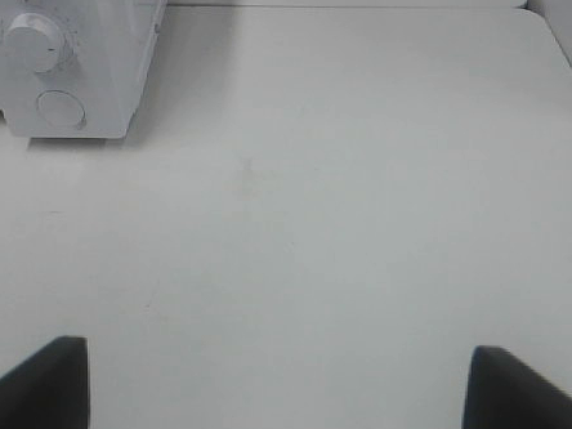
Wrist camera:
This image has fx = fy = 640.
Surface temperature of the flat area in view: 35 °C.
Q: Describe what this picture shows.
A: A mostly empty pale grey surface with part of a light grey boxy object with round controls at the top left, and dark gripper tips at the bottom corners.
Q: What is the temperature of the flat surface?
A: 35 °C
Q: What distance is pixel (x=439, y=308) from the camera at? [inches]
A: Approximately 16.7 in.
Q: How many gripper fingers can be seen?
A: Two
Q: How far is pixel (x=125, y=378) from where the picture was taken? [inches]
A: Approximately 15.3 in.
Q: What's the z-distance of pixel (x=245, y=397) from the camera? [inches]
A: Approximately 15.0 in.
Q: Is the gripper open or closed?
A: The gripper is open.
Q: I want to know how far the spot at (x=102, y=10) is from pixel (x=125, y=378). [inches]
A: Approximately 9.9 in.
